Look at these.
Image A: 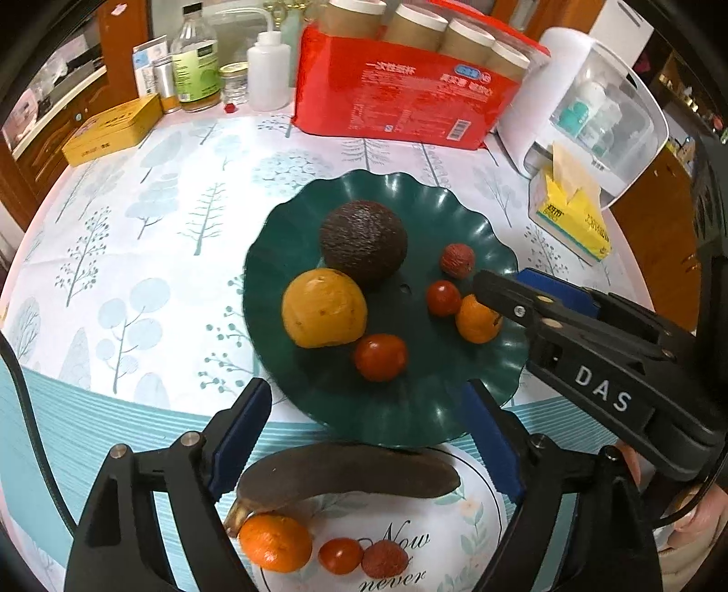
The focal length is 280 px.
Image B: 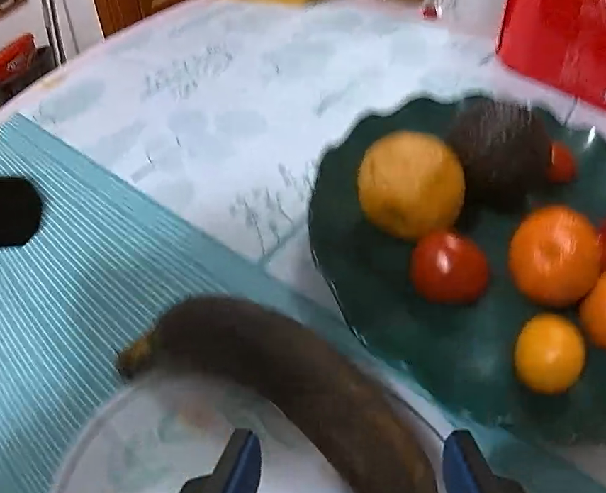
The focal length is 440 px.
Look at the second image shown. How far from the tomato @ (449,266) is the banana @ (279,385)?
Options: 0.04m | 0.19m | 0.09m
0.09m

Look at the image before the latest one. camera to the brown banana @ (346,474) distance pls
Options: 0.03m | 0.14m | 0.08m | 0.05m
0.14m

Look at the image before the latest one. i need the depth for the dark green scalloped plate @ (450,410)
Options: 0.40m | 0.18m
0.18m

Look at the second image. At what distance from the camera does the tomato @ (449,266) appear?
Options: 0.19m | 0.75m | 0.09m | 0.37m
0.19m

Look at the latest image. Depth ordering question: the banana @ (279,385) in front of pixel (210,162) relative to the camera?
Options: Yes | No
Yes

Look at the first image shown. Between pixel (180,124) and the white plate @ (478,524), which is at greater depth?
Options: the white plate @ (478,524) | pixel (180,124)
pixel (180,124)

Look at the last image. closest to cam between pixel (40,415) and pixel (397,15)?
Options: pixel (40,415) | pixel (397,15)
pixel (40,415)

